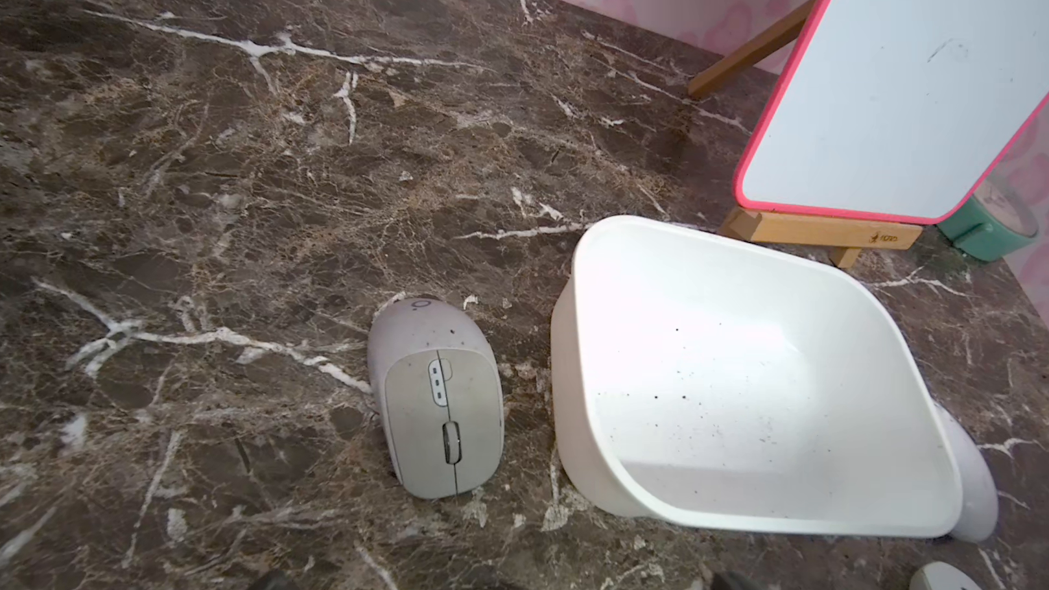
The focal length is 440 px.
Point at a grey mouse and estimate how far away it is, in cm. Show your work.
Pixel: (428, 351)
Opposite edges: (414, 299), (464, 491)
Apparent span = sqrt((464 - 414)^2 + (491 - 299)^2) = 198 px
True span: about 9.9 cm
Depth = focal length * true span / apparent span = 440 * 9.9 / 198 = 22.0 cm
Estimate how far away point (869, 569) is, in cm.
28.6
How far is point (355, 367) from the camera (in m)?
0.241
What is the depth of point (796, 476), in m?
0.297
